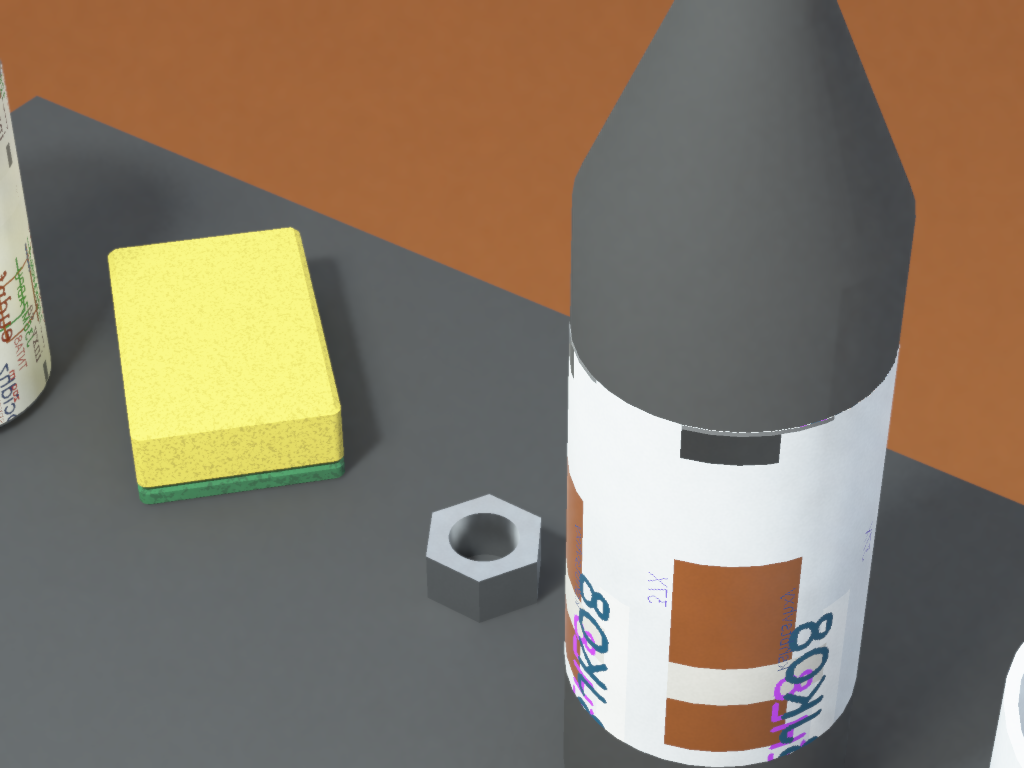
Which is farther away in this picture, the spot at pixel x=500, y=271 or the sponge seen at x=224, y=366?
The spot at pixel x=500, y=271

Estimate how far the nut seen at x=488, y=579 lies from the sponge seen at x=224, y=366 in the physical scene. Report lengths in cm. Roughly is fine.
Around 12cm

Which sits in front relative to the camera, the nut seen at x=488, y=579 or the spot at pixel x=790, y=298?
The spot at pixel x=790, y=298

Quick one: depth of the spot at pixel x=968, y=415 in cm? Roughly is fine.
Around 209cm

Find the depth of the spot at pixel x=144, y=347. Report lengths in cm. Roughly is fine.
Around 73cm

the camera and the spot at pixel x=860, y=681 less than 32cm apart? Write 1 for yes and 0 for no.
0

I'm wondering how far the spot at pixel x=860, y=681 is from the spot at pixel x=144, y=347. Report lengths in cm. Roughly is fine.
Around 24cm

